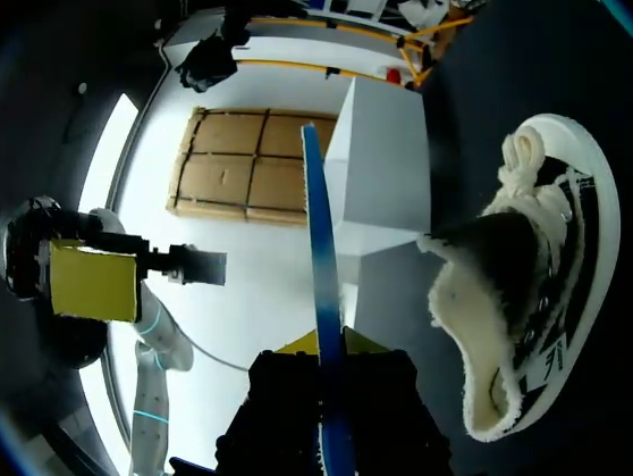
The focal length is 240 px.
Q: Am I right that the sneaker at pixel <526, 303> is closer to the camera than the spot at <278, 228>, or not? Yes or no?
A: Yes.
